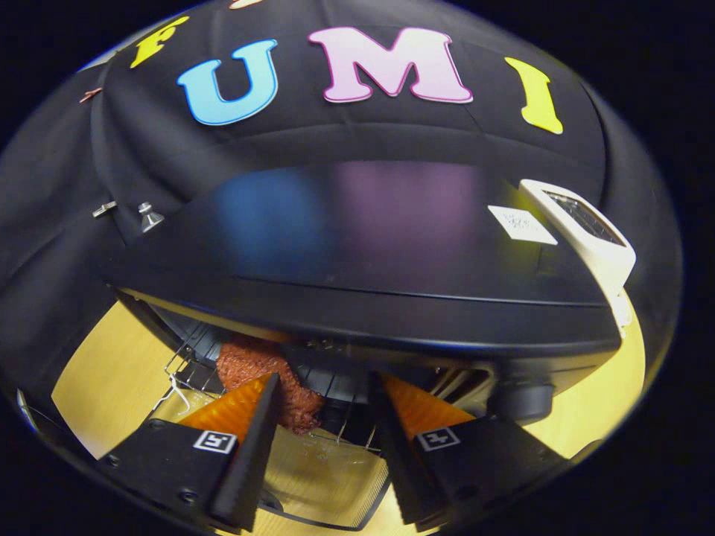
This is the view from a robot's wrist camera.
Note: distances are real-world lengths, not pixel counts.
The distance from the spot at pixel x=218, y=423 to the spot at pixel x=193, y=370 is 7 inches.
By my estimate, the spot at pixel x=326, y=132 is 20 inches from the camera.
By my estimate, the spot at pixel x=218, y=423 is 3 inches from the camera.
From the lens, the spot at pixel x=209, y=143 is about 21 inches away.
The depth gap between the spot at pixel x=143, y=416 and the farther spot at pixel x=410, y=111 is 11 inches.
In this image, the depth of the spot at pixel x=432, y=116 is roughly 18 inches.
Seen from the camera, the spot at pixel x=193, y=370 lies at a depth of 8 inches.
The vector from the spot at pixel x=326, y=132 to the spot at pixel x=143, y=416 has a length of 29 inches.
